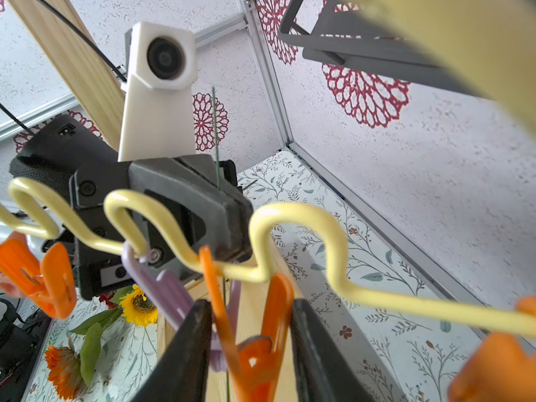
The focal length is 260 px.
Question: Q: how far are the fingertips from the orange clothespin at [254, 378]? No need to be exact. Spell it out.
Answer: Two centimetres.

